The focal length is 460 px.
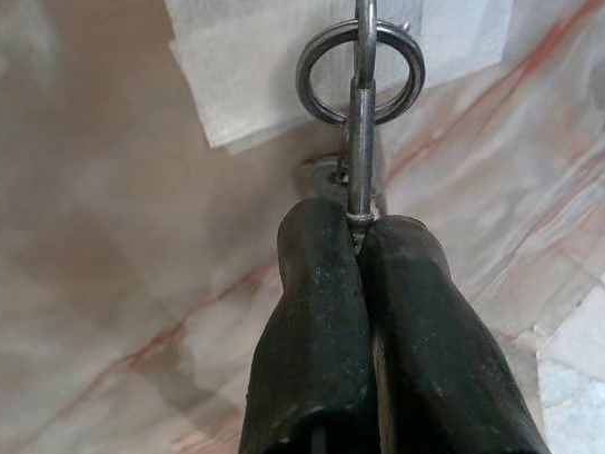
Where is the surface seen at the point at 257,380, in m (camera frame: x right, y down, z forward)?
(-0.006, 0.022, 0.065)

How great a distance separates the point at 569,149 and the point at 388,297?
0.219 m

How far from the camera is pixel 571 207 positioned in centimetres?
32.5

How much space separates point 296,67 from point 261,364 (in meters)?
0.069

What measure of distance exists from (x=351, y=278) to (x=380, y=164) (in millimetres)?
86

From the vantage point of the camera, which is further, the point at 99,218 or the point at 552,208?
the point at 552,208

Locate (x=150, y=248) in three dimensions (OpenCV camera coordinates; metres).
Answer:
(-0.042, 0.006, 0.128)

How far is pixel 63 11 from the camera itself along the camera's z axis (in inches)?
2.96

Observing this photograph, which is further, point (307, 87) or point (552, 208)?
point (552, 208)

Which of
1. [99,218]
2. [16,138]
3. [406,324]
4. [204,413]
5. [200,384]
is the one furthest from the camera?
[204,413]

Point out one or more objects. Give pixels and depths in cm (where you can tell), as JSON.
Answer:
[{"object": "keys", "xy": [358, 125], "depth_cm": 10.2}, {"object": "key ring", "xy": [415, 68]}]

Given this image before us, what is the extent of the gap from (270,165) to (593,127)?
0.641 feet

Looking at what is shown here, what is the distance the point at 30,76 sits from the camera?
8.0 centimetres

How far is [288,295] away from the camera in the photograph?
7.5cm

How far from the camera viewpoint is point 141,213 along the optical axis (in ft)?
0.383

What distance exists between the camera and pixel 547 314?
3.175ft

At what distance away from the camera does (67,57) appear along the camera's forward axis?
81mm

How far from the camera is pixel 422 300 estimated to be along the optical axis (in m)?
0.067
